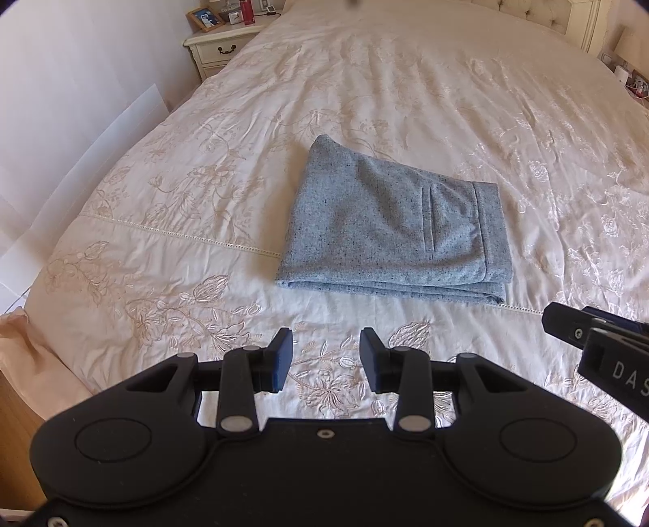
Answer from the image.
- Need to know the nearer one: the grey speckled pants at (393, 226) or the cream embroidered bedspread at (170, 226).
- the grey speckled pants
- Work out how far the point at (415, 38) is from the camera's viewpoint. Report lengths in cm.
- 81.0 centimeters
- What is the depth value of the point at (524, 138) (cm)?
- 50.6 centimeters
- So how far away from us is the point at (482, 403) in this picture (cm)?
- 6.3 centimeters
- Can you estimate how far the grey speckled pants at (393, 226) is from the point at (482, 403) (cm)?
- 33.5 centimeters
